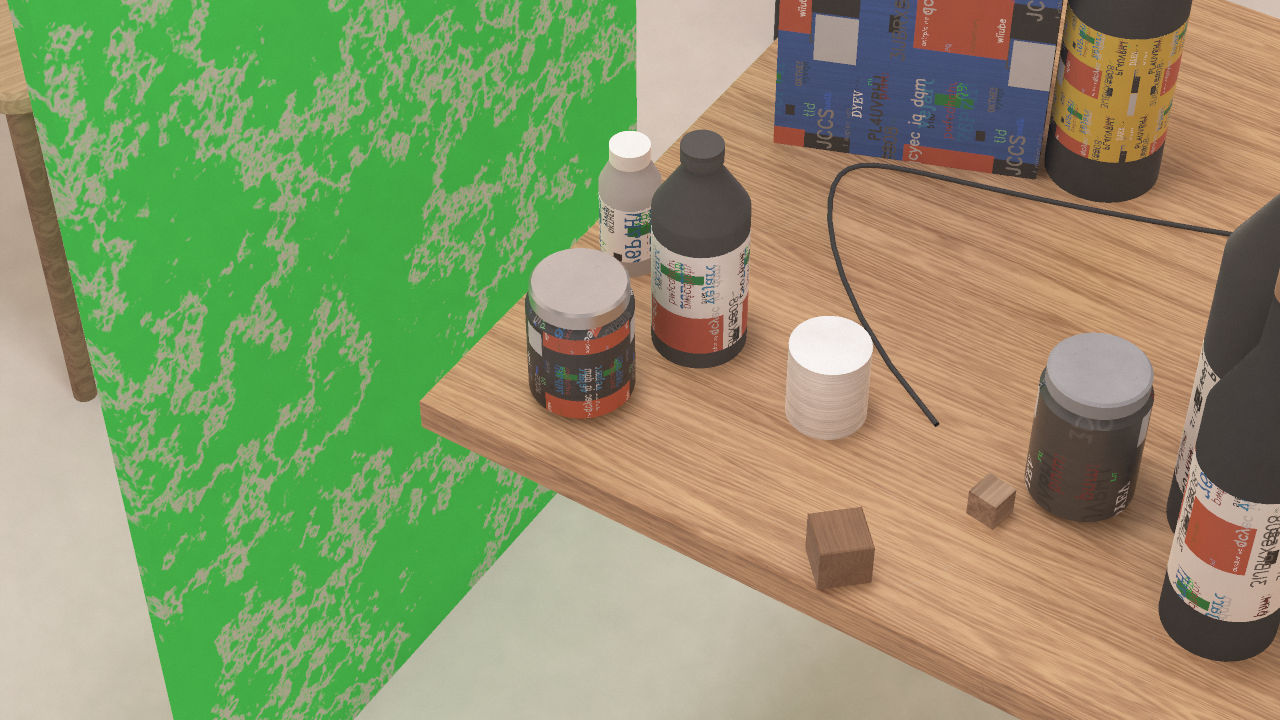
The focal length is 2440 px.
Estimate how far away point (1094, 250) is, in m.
1.811
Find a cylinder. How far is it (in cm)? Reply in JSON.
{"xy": [828, 377], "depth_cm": 163.3}
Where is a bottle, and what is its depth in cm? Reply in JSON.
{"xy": [628, 201], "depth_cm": 173.9}
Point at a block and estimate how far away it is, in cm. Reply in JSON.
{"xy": [991, 501], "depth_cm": 160.6}
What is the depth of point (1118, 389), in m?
1.550
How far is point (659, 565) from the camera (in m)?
2.675
